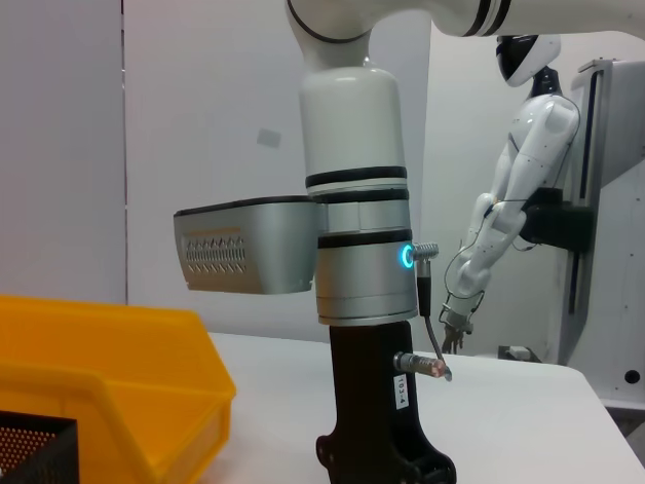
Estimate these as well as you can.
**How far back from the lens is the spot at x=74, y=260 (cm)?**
Estimated at 75.5 centimeters.

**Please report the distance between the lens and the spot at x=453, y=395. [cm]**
Approximately 64.8 centimeters.

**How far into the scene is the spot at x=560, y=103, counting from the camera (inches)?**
That's 71.6 inches.

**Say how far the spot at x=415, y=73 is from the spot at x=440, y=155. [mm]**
approx 1832 millimeters

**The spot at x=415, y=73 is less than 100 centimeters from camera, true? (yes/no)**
Yes

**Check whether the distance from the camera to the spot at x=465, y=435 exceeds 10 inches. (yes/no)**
Yes

